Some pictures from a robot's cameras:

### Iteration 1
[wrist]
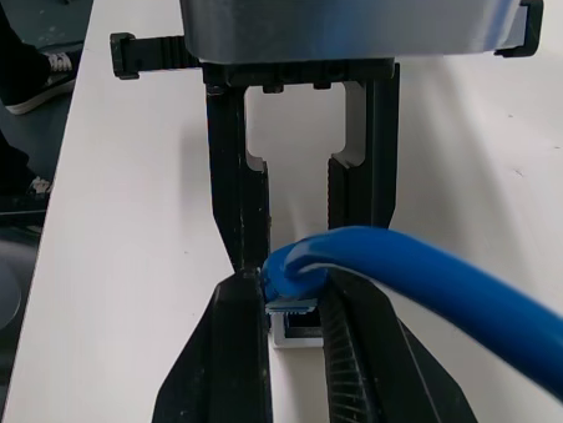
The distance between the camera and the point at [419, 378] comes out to 2.6 inches.
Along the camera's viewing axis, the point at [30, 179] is 42.4 inches out.

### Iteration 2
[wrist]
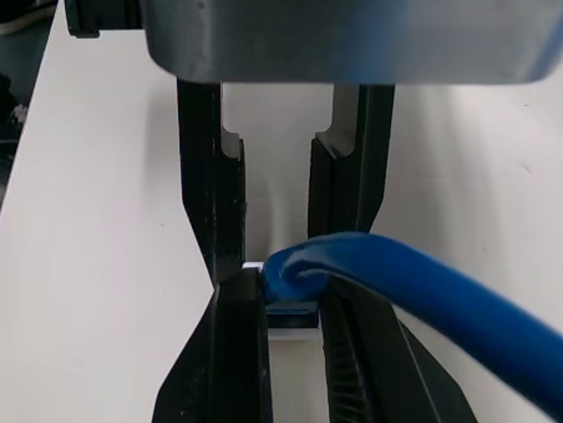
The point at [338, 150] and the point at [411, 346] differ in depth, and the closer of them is the point at [411, 346].
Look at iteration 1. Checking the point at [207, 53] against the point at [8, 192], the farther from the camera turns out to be the point at [8, 192].
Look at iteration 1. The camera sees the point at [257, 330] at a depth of 2.8 inches.
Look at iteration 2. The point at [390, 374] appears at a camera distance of 2.5 inches.
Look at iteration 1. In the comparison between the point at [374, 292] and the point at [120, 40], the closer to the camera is the point at [374, 292].
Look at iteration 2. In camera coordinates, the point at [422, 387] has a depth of 2.5 inches.
